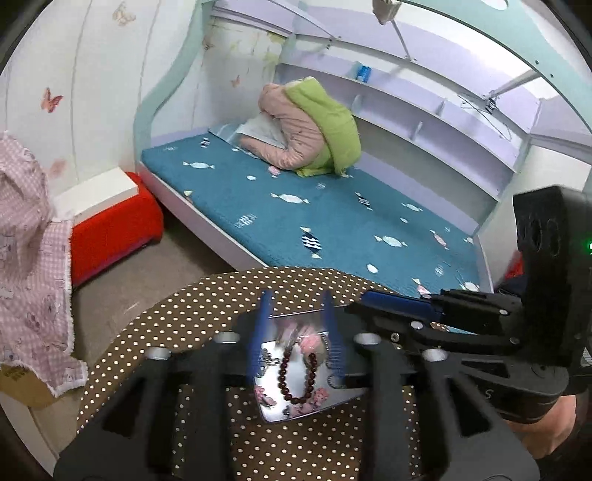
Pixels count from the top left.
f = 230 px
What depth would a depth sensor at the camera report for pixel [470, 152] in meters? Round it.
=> roughly 1.06 m
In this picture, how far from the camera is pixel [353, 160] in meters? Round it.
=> roughly 1.29 m
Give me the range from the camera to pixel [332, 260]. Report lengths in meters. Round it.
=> roughly 0.80 m
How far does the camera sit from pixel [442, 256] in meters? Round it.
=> roughly 1.01 m
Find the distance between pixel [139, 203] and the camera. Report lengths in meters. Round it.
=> roughly 0.88 m
